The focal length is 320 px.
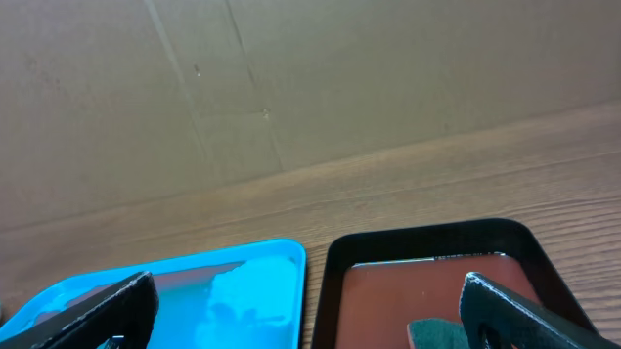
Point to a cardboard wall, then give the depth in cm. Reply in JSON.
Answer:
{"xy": [289, 86], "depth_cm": 58.4}

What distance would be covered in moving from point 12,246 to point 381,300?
2.748 feet

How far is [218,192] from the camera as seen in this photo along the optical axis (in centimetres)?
65.2

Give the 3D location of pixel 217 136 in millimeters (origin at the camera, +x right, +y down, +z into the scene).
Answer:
(-188, -77, 639)

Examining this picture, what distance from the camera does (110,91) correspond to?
2.036 ft

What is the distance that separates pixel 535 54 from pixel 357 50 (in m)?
0.292

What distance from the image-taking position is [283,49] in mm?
557

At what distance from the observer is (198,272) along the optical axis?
428 mm

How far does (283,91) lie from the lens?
589 mm

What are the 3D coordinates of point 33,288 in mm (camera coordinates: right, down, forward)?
(-452, 187, 509)

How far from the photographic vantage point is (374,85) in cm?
56.9

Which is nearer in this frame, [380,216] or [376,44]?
[380,216]

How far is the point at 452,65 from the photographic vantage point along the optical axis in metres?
0.542

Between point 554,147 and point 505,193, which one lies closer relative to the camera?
point 505,193

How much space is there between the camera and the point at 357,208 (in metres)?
0.462

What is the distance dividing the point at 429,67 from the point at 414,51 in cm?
4.0

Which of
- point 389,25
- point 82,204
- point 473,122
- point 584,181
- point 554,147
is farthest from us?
point 82,204

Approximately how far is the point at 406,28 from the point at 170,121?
0.475m
